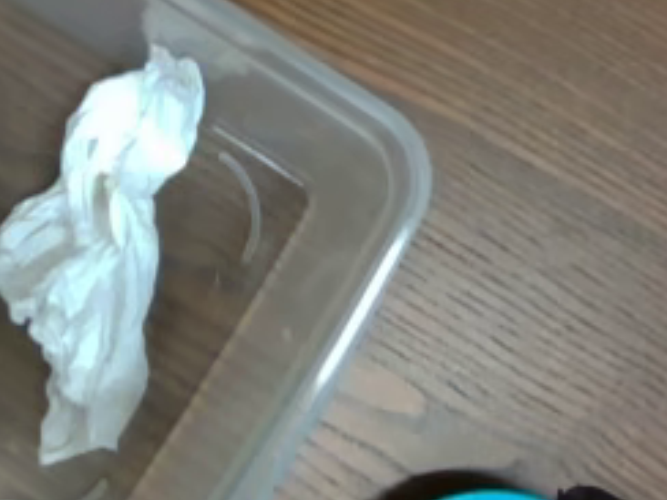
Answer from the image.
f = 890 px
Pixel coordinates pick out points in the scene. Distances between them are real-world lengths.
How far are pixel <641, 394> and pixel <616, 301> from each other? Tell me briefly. Close to 3.3 cm.
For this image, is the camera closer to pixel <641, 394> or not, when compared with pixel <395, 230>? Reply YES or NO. NO.
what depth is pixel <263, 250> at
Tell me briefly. About 31.4 cm from the camera.
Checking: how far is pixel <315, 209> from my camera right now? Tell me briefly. That's 31.7 cm.
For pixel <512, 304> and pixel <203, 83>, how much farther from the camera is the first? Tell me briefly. Around 6.2 cm deeper.
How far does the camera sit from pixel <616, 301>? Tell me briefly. It's 33.5 cm away.
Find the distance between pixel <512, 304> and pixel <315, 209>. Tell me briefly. About 7.5 cm apart.
